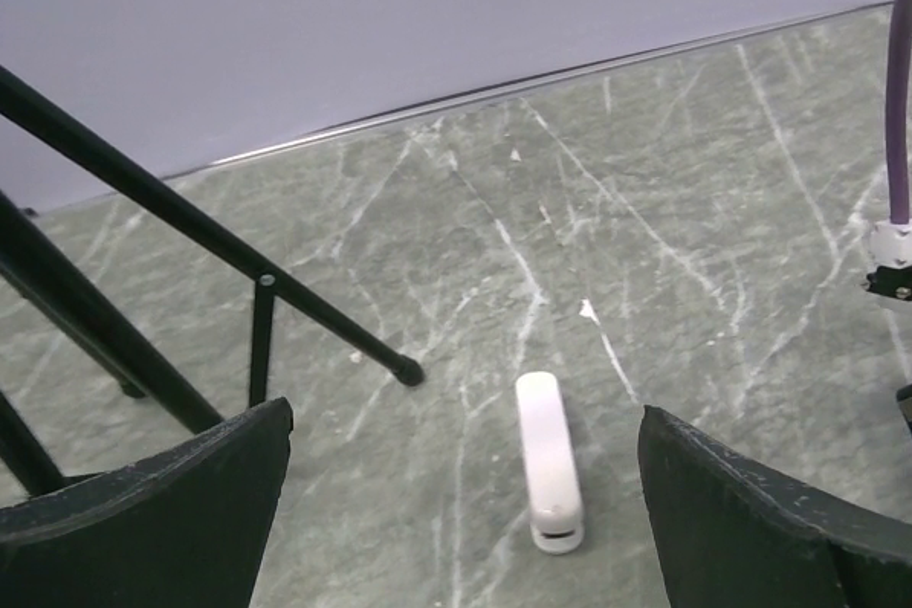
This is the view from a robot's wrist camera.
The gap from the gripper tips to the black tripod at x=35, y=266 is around 191 millimeters.
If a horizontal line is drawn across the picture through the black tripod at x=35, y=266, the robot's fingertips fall below it.
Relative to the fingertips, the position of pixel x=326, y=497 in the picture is lower.
